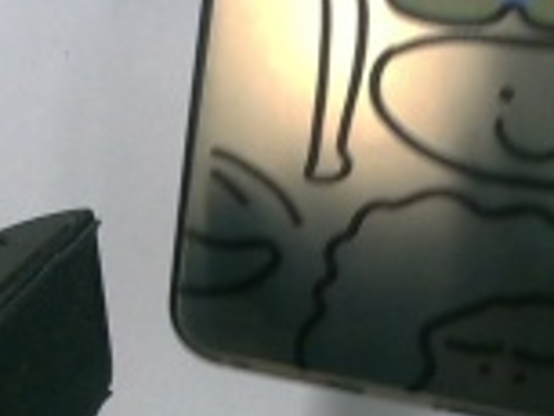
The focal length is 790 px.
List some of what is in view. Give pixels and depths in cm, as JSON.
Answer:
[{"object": "case", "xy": [468, 88], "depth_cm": 11.5}]

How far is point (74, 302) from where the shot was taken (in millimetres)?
83

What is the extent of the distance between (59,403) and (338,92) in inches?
2.44

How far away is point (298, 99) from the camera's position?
0.122 meters

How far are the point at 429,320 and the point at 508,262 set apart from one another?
0.015 metres

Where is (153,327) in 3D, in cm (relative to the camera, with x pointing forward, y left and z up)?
(19.7, 2.9, -2.9)

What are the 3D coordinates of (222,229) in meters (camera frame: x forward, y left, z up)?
(0.128, 0.008, -0.003)

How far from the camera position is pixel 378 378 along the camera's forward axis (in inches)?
4.92

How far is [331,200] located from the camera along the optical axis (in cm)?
12.3

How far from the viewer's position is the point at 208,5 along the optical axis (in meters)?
0.125

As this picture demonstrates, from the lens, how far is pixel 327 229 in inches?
4.85

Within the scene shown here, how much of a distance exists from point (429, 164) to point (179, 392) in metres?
0.099

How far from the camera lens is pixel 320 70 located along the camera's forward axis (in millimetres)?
120

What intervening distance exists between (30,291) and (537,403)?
8.0 centimetres

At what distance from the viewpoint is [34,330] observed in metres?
0.077
